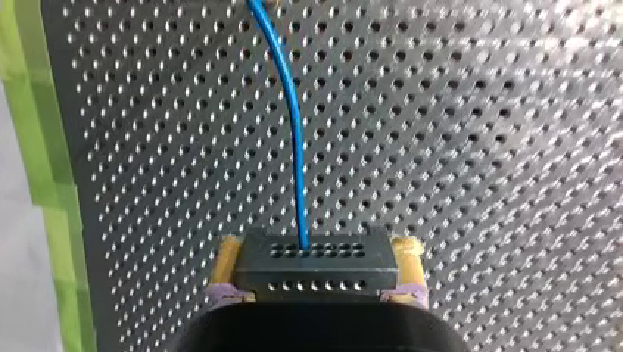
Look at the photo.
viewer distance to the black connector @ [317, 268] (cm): 11.0
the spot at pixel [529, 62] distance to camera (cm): 32.3
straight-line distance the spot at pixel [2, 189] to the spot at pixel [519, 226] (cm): 48.3
